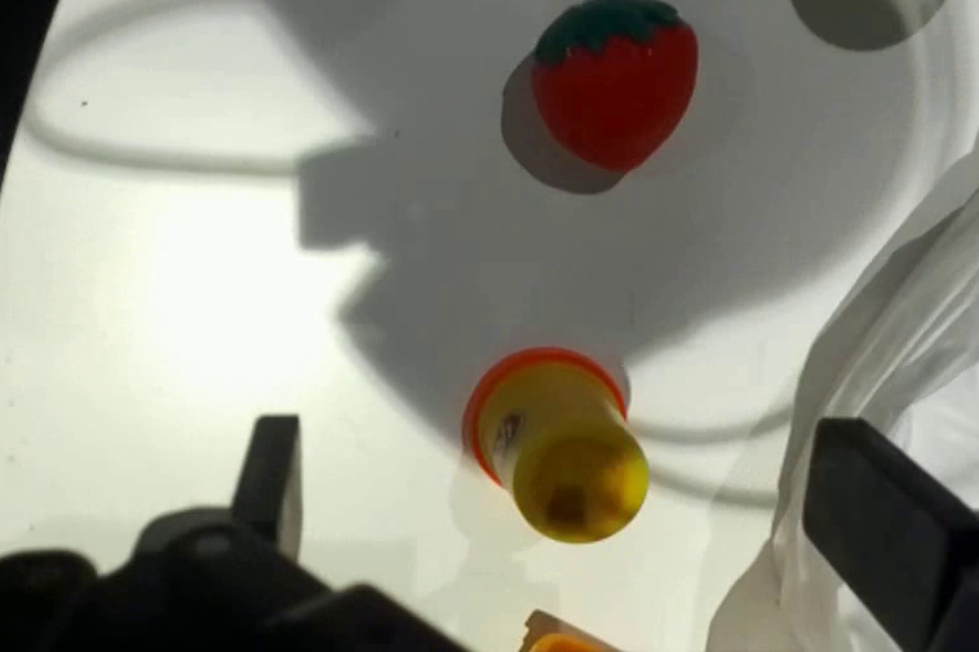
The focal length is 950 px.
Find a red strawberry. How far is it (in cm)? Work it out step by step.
Pixel: (618, 91)
Edges: (559, 144), (669, 3)
Apparent size = √((669 - 559)² + (144 - 3)²) = 179 px
Real size ≈ 4.7 cm
Distance from the camera = focal length × real size / apparent size = 950 × 4.7 / 179 = 24.9 cm
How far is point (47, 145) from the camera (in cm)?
29.5
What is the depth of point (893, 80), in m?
0.293
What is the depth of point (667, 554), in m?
0.327
